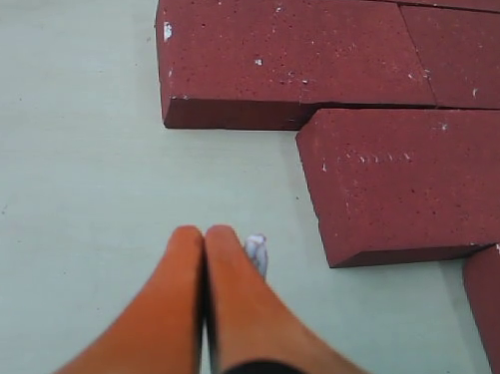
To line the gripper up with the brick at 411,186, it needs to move 6.5 in right.
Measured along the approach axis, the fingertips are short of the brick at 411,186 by 9.7 in.
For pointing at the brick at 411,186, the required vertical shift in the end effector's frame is down.
